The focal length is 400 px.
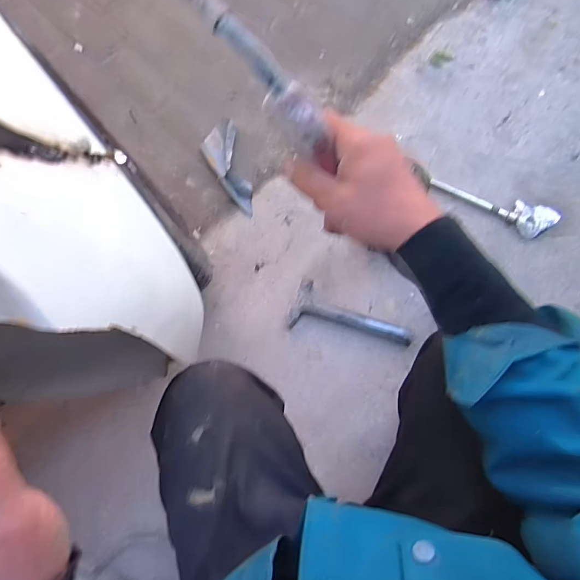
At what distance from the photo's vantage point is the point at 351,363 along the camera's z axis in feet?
2.93

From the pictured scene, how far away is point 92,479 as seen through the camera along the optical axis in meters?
0.91

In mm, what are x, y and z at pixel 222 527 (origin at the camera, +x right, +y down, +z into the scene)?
(-75, 277, 463)

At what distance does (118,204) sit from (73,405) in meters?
0.71

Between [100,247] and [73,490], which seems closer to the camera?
[100,247]

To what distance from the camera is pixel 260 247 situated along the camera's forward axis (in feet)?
3.41

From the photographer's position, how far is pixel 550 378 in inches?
10.54

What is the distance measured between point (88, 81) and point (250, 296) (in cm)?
71.1

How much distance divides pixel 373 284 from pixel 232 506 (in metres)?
0.61

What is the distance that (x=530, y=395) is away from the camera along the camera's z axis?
268mm

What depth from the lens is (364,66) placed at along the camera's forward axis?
3.813 feet

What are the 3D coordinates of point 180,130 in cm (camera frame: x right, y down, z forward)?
(-27.1, -40.7, 112.2)

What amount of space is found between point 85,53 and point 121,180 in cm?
94.2

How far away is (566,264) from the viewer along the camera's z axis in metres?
0.88

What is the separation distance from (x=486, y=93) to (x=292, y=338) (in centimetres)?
85.6

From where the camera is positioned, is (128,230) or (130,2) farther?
(130,2)

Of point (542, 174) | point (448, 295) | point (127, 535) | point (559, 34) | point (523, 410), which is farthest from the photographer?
point (559, 34)

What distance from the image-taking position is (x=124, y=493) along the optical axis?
35.14 inches

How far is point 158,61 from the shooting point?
45.04 inches

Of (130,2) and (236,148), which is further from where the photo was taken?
(130,2)

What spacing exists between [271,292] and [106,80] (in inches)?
28.05

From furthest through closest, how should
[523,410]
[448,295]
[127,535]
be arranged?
[127,535]
[448,295]
[523,410]

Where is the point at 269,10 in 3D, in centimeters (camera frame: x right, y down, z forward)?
(-4.5, -77.4, 120.4)
